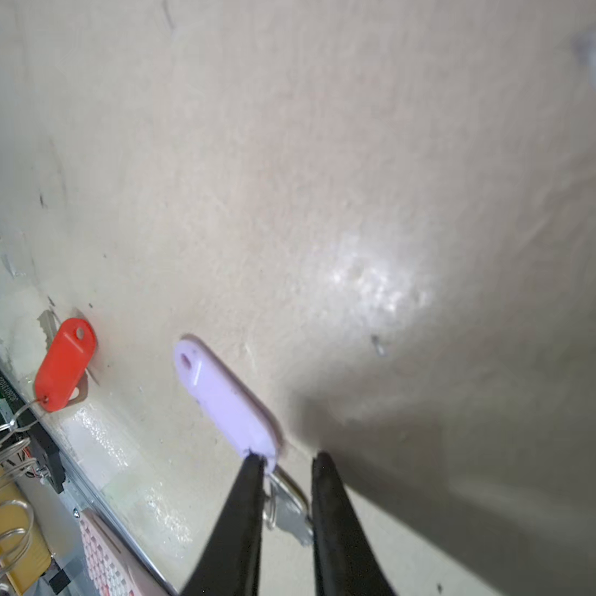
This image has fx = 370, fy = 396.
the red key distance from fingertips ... 13.9 cm
